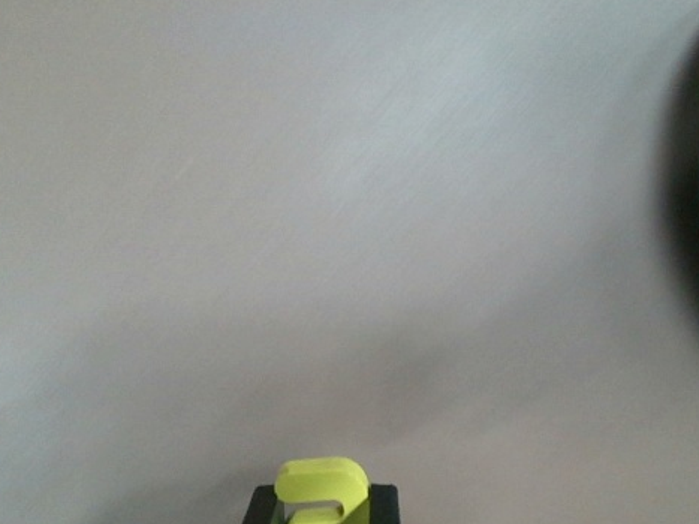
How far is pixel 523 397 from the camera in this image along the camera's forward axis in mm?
212

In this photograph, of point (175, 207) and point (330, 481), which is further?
point (175, 207)

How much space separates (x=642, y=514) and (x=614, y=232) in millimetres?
110

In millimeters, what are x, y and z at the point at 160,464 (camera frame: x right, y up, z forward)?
(-68, -73, 204)

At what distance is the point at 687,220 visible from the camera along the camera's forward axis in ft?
0.70

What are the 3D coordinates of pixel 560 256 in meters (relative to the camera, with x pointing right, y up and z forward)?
(0.078, 0.002, 0.212)

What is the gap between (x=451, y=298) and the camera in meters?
0.21

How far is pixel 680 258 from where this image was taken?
0.703 feet

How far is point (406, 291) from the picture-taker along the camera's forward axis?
8.23 inches

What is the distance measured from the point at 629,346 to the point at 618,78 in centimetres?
9.9

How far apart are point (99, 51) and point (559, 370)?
0.649 feet

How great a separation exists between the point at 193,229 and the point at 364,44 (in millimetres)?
88

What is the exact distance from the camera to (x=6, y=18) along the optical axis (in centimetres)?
20.1

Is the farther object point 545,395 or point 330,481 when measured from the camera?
point 545,395

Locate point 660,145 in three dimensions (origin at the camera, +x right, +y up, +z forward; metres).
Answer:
(0.115, 0.043, 0.213)

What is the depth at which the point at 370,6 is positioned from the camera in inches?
8.18

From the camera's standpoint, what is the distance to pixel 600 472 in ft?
0.70

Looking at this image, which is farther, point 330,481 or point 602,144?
point 602,144

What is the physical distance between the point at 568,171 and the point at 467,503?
0.13 metres

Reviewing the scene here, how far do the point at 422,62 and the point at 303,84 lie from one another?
43 millimetres

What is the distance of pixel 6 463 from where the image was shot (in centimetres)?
20.0
